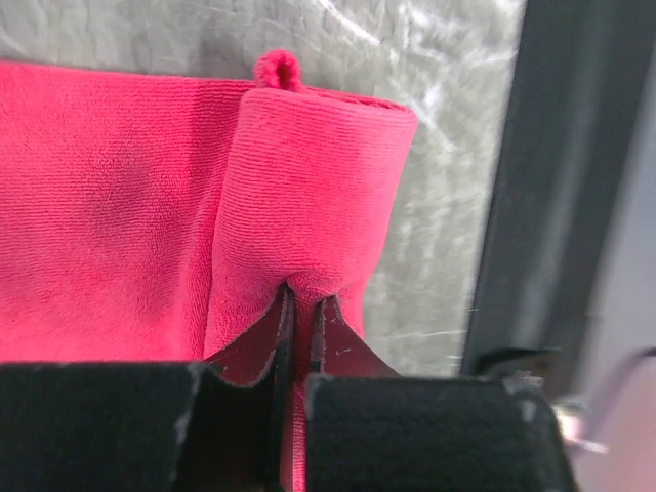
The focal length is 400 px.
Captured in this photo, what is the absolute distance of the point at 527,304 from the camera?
256 mm

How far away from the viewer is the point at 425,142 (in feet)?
0.63

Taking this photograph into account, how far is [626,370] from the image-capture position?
340mm

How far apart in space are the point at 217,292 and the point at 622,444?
1.416 feet

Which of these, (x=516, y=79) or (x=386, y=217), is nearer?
(x=386, y=217)

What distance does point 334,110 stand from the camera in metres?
0.11

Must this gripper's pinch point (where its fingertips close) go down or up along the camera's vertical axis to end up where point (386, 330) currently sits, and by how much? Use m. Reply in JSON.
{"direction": "down", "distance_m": 0.026}

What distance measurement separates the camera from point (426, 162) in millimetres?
197

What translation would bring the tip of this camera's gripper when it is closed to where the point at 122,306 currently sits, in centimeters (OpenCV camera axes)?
(-7.1, 0.4, 0.1)

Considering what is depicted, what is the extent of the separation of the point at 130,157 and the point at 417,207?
131 millimetres

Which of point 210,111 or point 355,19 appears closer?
point 210,111

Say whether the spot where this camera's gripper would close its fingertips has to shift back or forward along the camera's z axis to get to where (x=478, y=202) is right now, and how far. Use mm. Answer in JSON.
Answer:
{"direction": "forward", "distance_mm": 69}

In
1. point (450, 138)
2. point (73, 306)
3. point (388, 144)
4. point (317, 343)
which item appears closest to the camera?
point (317, 343)

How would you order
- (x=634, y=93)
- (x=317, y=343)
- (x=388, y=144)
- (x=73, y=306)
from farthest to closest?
1. (x=634, y=93)
2. (x=73, y=306)
3. (x=388, y=144)
4. (x=317, y=343)

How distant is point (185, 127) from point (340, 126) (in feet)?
0.20

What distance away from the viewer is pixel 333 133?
11.6cm

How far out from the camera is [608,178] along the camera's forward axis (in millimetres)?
256

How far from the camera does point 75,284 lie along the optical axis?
141 millimetres

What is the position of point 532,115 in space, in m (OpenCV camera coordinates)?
(0.112, -0.073, 0.217)

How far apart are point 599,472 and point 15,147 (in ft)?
1.63

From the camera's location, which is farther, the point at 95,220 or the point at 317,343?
the point at 95,220

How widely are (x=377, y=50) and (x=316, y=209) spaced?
9.0 cm

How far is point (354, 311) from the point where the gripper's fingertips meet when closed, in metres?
0.02

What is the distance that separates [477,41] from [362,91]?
68 mm

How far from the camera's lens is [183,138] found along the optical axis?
0.464ft

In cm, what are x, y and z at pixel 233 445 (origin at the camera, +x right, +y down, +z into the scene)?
(-1.1, 2.4, 4.8)

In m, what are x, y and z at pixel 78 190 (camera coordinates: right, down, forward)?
(-0.083, -0.020, 0.134)
